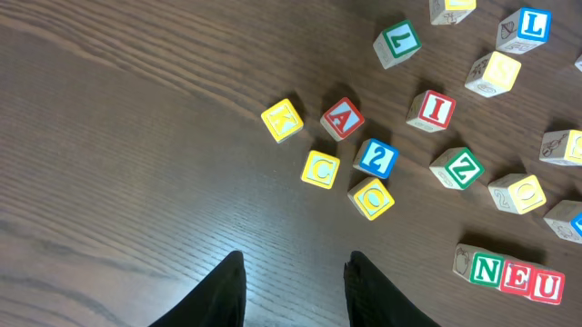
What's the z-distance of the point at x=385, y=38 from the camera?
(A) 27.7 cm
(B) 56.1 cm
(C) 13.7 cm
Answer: (A) 27.7 cm
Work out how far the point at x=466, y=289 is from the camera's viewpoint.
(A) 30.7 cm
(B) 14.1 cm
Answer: (A) 30.7 cm
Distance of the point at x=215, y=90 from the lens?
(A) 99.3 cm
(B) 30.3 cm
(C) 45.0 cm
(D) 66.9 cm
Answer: (B) 30.3 cm
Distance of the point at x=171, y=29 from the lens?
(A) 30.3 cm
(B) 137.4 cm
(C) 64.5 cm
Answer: (A) 30.3 cm
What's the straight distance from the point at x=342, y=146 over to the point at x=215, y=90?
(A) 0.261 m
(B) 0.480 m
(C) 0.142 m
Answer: (C) 0.142 m
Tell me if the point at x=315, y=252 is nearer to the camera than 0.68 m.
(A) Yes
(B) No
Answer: (A) Yes
